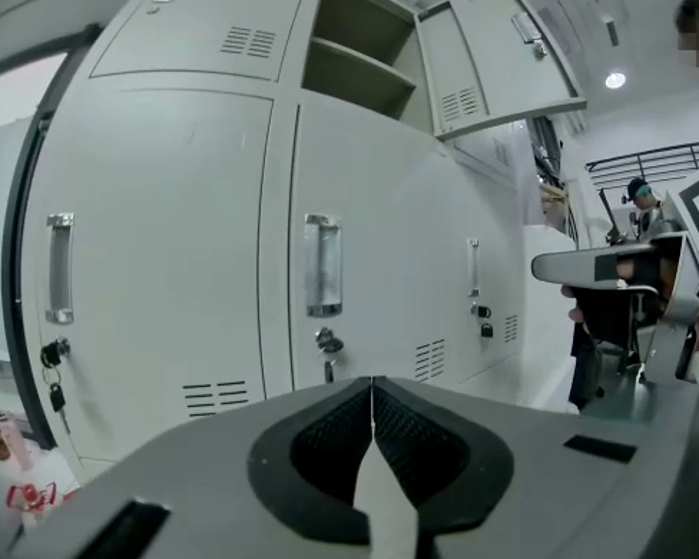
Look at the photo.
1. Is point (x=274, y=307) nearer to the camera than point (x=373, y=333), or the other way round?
point (x=274, y=307)
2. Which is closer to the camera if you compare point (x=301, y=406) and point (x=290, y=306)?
point (x=301, y=406)
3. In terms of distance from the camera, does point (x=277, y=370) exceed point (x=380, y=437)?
Yes
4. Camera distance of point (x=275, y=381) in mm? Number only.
223
